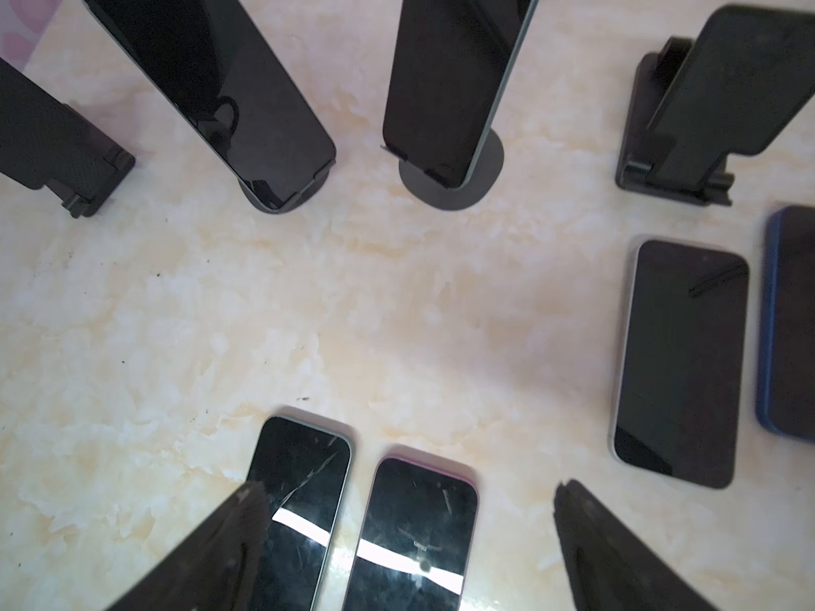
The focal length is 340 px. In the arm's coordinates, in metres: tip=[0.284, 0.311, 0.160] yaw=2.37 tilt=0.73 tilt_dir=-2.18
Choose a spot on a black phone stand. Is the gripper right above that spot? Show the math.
Black phone stand: pixel (445, 200)
Where the gripper would land: (435, 439)
Gap right in the image ~ 0.013 m
Gap up in the image ~ 0.173 m
Image right, in the arm's axes = (cos(yaw), sin(yaw)) = (cos(2.37), sin(2.37)) = (-0.717, 0.697)
Image up, in the arm's axes = (-sin(yaw), cos(yaw)) = (-0.697, -0.717)
Move = gap right * image right + gap up * image up = 0.013 * (-0.717, 0.697) + 0.173 * (-0.697, -0.717) = (-0.130, -0.115) m
Target = tip + move = (0.284, 0.311) + (-0.130, -0.115) = (0.154, 0.196) m
Length of the move = sqrt((-0.130)**2 + (-0.115)**2) = 0.174 m
Lined up (within 0.02 m)? 0.174 >= 0.02, so no
